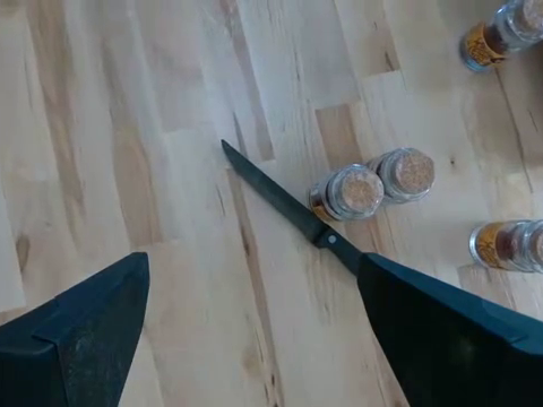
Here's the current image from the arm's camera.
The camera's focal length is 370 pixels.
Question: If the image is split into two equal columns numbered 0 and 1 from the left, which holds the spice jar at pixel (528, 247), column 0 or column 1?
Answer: Column 1.

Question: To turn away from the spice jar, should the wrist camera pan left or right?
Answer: Left.

